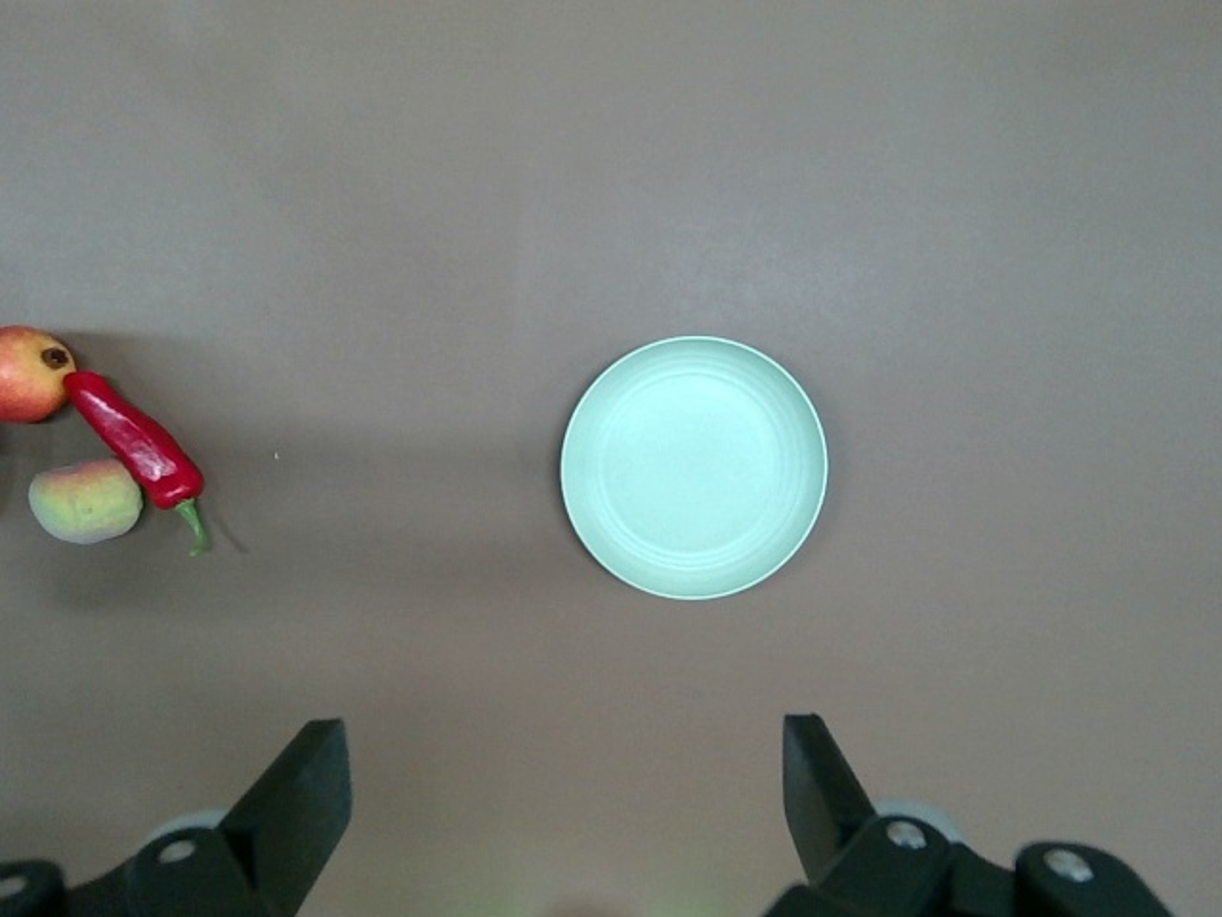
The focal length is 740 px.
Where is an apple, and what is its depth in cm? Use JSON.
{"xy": [35, 362], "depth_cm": 58.8}
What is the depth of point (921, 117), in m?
0.596
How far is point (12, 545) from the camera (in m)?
0.664
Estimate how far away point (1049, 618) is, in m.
0.656
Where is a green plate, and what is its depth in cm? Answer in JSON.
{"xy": [694, 457], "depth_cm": 63.6}
